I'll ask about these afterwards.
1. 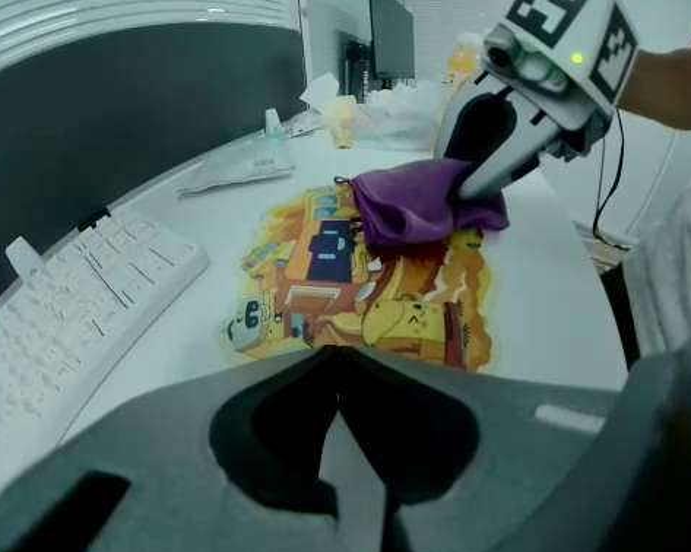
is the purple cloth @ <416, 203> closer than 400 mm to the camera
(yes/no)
yes

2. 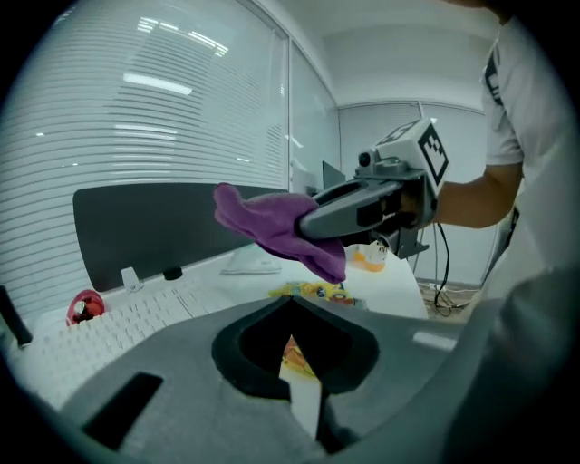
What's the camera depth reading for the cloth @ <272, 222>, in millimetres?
114 mm

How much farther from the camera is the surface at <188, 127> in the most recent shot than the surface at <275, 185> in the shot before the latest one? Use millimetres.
68 mm

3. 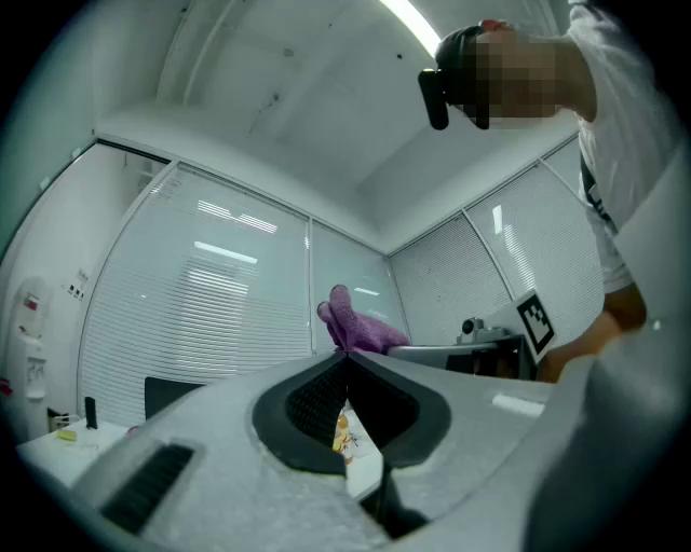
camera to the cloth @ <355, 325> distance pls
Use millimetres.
133 mm

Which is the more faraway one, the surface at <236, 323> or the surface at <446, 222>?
the surface at <446, 222>

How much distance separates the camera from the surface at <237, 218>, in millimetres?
1003 mm

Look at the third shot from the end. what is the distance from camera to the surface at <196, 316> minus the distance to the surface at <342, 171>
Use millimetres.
-143 mm

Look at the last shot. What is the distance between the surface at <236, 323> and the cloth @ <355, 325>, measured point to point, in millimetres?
898 mm

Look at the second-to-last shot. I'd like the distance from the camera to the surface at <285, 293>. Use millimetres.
287 mm

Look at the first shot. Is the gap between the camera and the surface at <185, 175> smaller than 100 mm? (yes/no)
no

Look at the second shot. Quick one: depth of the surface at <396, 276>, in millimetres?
323 mm

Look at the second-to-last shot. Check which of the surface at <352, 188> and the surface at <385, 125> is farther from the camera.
the surface at <385, 125>

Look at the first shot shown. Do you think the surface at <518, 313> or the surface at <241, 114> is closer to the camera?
the surface at <518, 313>

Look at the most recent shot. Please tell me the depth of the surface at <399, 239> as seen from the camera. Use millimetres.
2124 mm

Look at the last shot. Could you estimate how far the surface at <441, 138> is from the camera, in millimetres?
1818 mm

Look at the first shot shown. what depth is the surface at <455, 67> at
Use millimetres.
260 mm

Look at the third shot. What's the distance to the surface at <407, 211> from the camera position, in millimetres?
2111 mm

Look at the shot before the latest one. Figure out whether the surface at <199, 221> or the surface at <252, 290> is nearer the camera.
the surface at <252, 290>

